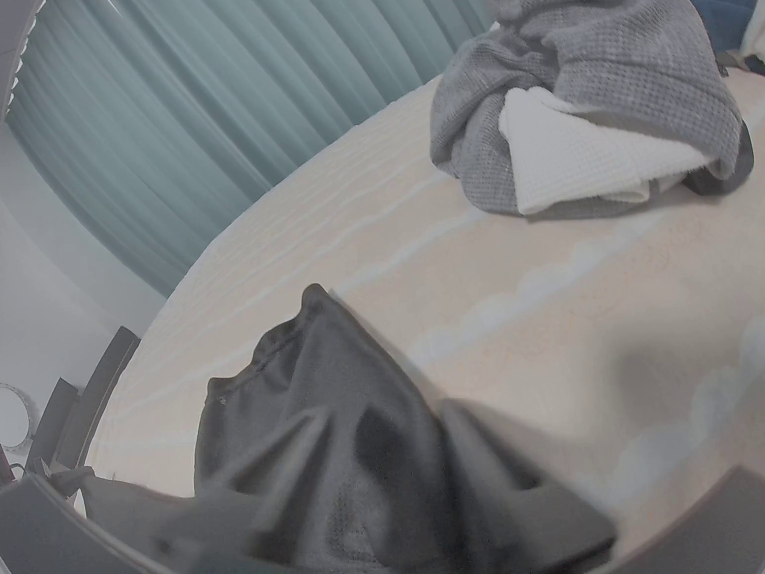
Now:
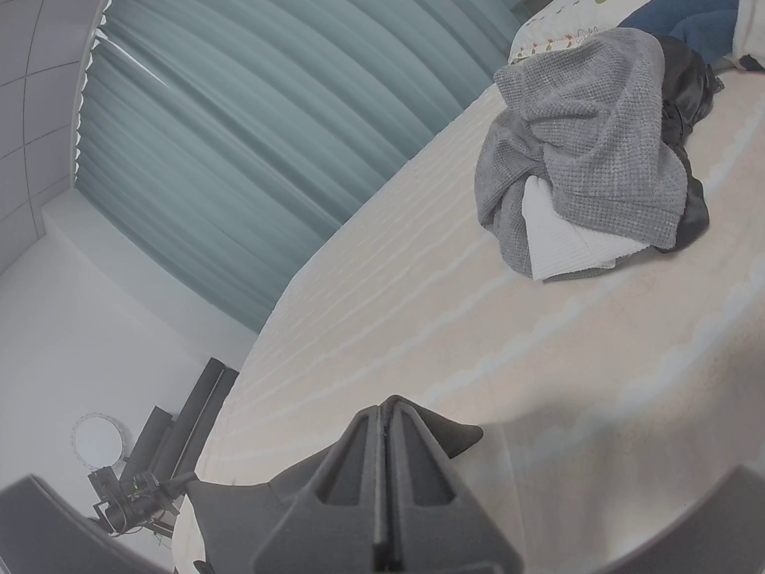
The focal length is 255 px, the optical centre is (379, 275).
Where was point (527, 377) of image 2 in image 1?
[514, 371]
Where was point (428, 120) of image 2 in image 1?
[385, 92]
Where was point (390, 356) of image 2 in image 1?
hidden
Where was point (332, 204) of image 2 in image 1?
[268, 165]
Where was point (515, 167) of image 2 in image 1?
[495, 73]
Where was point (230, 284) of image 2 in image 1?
[147, 244]
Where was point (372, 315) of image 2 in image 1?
[275, 273]
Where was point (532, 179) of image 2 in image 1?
[516, 90]
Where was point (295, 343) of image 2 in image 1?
[193, 310]
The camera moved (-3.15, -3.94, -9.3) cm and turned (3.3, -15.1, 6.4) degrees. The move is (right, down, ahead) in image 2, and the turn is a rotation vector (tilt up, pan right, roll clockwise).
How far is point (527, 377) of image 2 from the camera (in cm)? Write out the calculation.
Match in image 1: (514, 371)
Lens distortion: too large to triangulate
Estimated depth ≈ 15.9 cm
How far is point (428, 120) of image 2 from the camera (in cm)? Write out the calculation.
Match in image 1: (385, 92)
Lens distortion: too large to triangulate
Estimated depth ≈ 118.5 cm
